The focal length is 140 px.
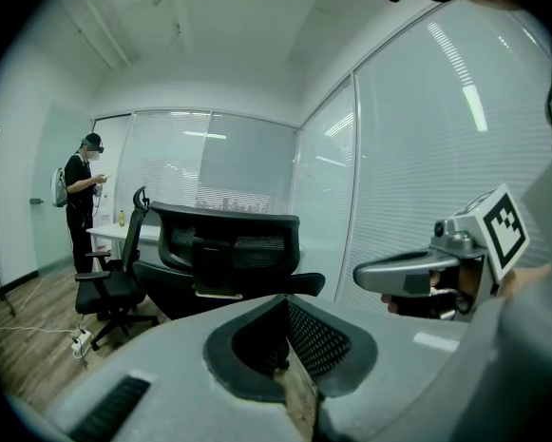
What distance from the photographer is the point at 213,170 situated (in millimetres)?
1737

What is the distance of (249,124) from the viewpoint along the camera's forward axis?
177.5cm

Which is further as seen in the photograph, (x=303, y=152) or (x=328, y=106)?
(x=303, y=152)

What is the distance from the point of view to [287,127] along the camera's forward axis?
1.901 meters

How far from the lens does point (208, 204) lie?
5.796 ft

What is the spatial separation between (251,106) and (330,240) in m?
2.047

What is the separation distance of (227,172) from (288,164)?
838 mm

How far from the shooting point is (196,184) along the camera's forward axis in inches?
66.93

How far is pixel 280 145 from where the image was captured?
6.261 feet

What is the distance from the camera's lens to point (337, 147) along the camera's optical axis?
107.4 centimetres

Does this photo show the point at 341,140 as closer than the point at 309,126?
Yes

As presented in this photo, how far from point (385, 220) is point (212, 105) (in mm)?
2363

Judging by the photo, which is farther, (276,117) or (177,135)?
(276,117)

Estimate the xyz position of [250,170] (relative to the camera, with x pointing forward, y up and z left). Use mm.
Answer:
(1849, 670, 344)

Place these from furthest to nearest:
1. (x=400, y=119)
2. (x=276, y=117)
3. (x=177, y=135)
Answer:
(x=276, y=117) → (x=177, y=135) → (x=400, y=119)

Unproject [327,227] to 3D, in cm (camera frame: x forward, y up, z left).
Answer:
(114.9, -5.4, -42.8)

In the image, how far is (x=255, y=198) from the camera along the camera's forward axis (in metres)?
1.899

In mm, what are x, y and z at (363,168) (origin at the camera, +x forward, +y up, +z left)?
(811, 346, -563)

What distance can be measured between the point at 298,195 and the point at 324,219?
0.654 meters

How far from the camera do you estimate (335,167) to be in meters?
1.092

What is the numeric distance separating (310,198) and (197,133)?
1.685 meters

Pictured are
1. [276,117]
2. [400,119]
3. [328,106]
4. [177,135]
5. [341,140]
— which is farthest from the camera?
[276,117]

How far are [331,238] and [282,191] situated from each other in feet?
3.624
